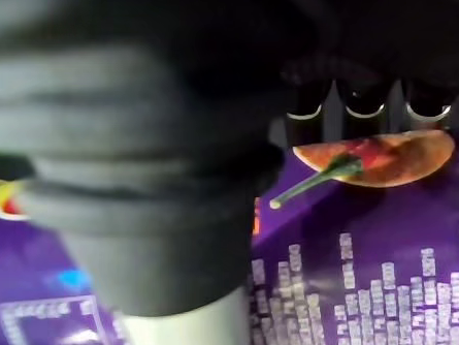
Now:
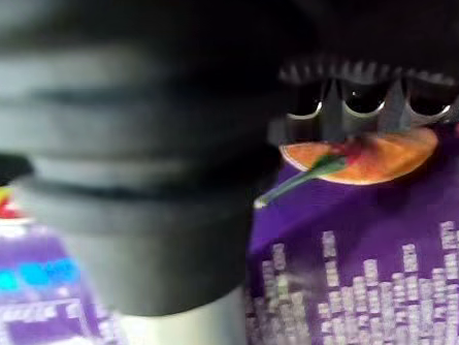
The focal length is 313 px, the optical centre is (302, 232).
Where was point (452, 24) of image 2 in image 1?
on the gripper
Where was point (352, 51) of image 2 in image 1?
on the gripper
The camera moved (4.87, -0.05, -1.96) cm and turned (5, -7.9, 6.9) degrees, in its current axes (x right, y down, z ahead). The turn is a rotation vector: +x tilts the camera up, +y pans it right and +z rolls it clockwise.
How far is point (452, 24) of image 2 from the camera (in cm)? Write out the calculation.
Match in image 1: it moves with the camera, so can't triangulate
Estimated depth ~ 6.1 cm
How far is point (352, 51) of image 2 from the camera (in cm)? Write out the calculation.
Match in image 1: it moves with the camera, so can't triangulate
Estimated depth ~ 6.3 cm
